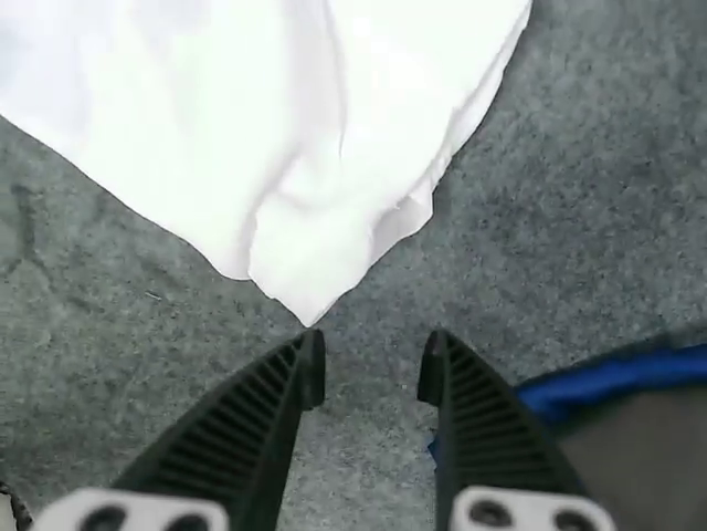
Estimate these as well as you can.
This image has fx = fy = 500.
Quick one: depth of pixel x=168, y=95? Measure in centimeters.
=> About 18.6 centimeters.
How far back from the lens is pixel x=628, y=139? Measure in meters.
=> About 0.207 meters.
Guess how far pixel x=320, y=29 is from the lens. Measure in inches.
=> About 7.2 inches.
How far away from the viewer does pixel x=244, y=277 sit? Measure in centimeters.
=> About 21.5 centimeters.
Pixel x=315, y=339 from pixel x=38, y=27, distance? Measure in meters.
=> About 0.150 meters.
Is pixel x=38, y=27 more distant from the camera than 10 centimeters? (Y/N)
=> Y.
